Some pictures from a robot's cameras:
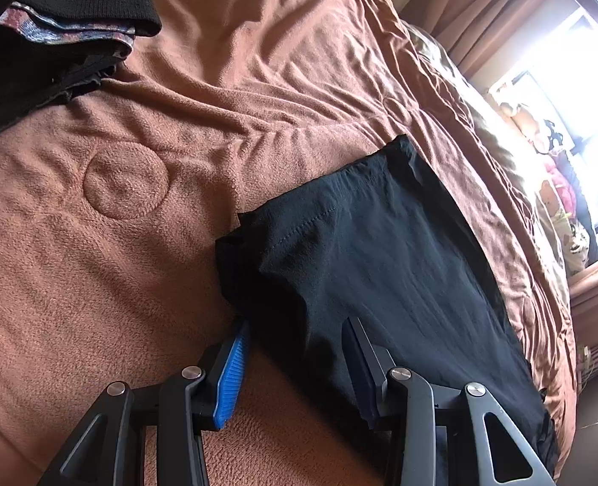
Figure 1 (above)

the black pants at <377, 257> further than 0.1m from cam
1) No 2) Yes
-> 2)
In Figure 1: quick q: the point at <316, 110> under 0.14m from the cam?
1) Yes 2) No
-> 2)
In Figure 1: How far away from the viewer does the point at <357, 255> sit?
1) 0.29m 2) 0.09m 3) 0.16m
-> 3)
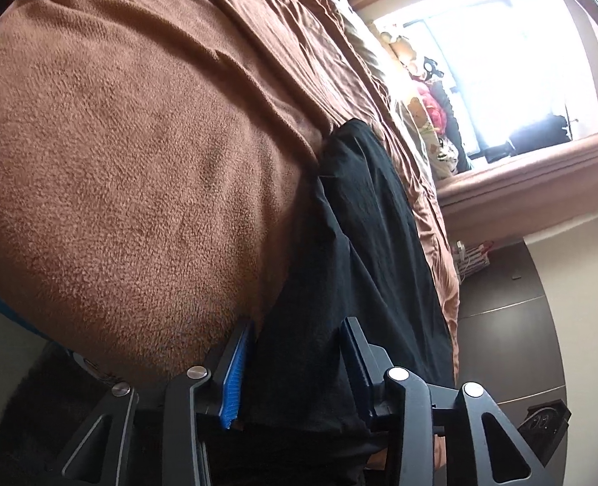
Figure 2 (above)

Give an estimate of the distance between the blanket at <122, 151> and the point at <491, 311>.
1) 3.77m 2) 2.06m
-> 2)
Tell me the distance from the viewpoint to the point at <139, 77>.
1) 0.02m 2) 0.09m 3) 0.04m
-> 2)
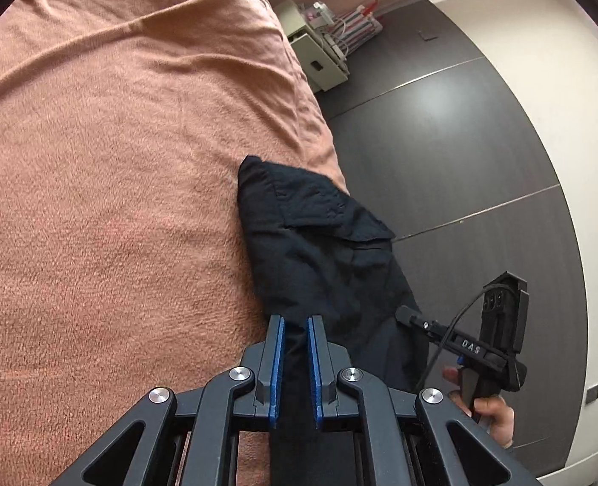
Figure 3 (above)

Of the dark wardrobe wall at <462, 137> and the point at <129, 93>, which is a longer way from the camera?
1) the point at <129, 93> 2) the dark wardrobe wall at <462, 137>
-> 2)
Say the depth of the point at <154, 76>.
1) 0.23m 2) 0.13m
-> 2)
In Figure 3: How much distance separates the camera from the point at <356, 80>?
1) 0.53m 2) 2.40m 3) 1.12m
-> 3)
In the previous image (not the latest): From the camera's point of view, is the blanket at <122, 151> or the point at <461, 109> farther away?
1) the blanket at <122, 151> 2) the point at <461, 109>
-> 2)
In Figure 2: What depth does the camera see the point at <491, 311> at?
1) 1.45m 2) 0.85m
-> 1)
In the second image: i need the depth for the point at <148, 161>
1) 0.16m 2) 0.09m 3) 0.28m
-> 2)
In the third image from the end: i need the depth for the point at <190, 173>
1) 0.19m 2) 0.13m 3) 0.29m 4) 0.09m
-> 2)
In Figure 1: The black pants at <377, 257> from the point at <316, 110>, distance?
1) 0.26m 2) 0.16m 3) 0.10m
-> 2)
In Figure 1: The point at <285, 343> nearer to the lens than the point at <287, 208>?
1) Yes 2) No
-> 1)
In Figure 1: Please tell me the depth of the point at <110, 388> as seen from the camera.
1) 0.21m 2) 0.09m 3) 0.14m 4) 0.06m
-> 4)
